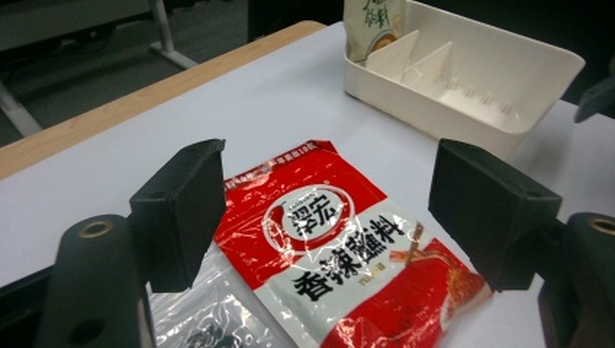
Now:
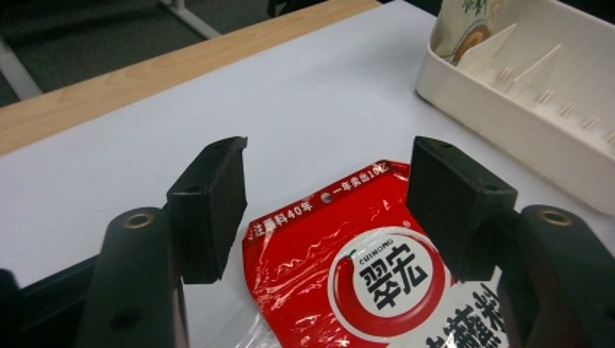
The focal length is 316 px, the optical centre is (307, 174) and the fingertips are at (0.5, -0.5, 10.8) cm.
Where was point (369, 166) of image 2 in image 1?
[301, 145]
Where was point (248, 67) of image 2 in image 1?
[213, 87]
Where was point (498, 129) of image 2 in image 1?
[404, 110]
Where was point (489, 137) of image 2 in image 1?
[400, 117]
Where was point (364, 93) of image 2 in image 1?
[304, 96]
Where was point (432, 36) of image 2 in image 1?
[346, 47]
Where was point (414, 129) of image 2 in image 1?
[342, 118]
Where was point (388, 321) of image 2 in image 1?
[306, 242]
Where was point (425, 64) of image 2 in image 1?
[345, 69]
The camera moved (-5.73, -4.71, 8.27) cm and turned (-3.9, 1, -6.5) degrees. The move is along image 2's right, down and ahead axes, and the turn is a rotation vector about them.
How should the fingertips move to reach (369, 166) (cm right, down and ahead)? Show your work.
Match in image 1: (301, 145)
Lens distortion: small
Without the rotation = (301, 145) rotated by (3.9, -1, 6.5) degrees = (300, 122)
Shift in x = 300 - 369 = -69 px
Pixels from centre = 300 - 307 = -7 px
Depth = (focal length * move right - pixels from centre * move ahead) / shift = (316 * (-5.73) - (-7) * 8.27) / (-69) = (-1810.68 - (-57.89)) / (-69) = -1752.79 / (-69) = 25.4 cm
Right of the camera = (x - centre x) * depth / focal length = (369 - 307) * 25.4 / 316 = 5.0 cm
Down from the camera = (y - centre y) * depth / focal length = (166 - 174) * 25.4 / 316 = -0.6 cm
From the fingertips = (right, down, depth) - fingertips = (5.0, -0.6, 25.4) - (0.5, -0.5, 10.8) = (4.5, -0.1, 14.6) cm
Between the fingers? no
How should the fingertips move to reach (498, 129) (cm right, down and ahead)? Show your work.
Match in image 1: (404, 110)
Lens distortion: small
Without the rotation = (404, 110) rotated by (3.9, -1, 6.5) degrees = (407, 99)
Shift in x = 407 - 498 = -91 px
Pixels from centre = 407 - 307 = 100 px
Depth = (focal length * move right - pixels from centre * move ahead) / shift = (316 * (-5.73) - 100 * 8.27) / (-91) = (-1810.68 - 827) / (-91) = -2637.68 / (-91) = 29.0 cm
Right of the camera ~ 17.7 cm
Down from the camera ~ -4.1 cm
From the fingertips = (right, down, depth) - fingertips = (17.7, -4.1, 29.0) - (0.5, -0.5, 10.8) = (17.2, -3.6, 18.2) cm
Between the fingers? no
